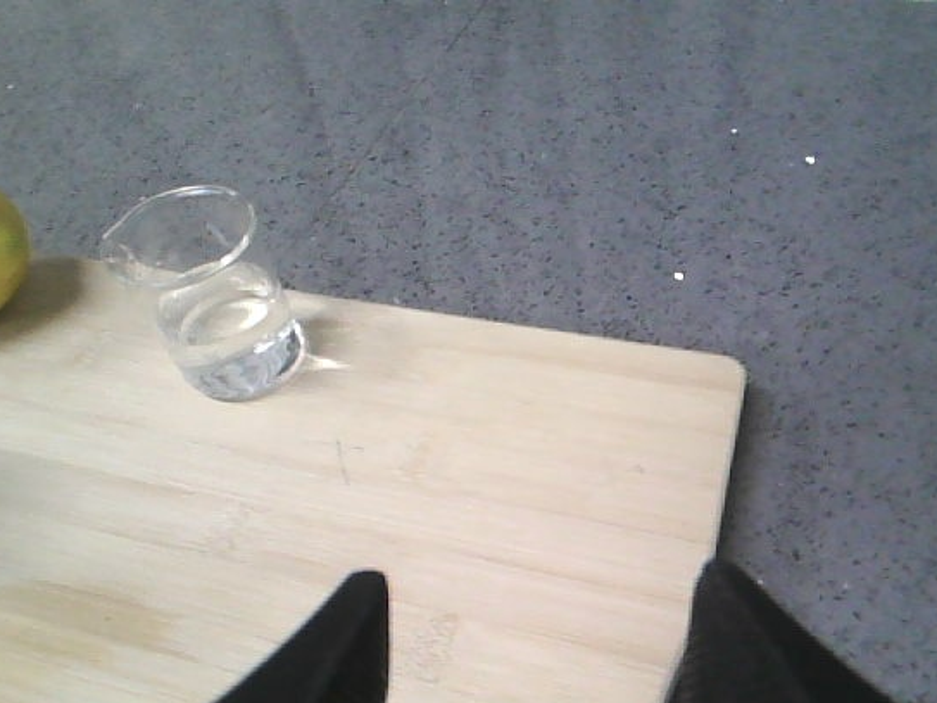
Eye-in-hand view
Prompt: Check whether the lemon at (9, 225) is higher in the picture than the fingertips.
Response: Yes.

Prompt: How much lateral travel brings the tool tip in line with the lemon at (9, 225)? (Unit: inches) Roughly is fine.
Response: Looks like 8in to the left.

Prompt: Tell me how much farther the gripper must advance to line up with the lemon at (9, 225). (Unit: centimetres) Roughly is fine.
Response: Approx. 23cm.

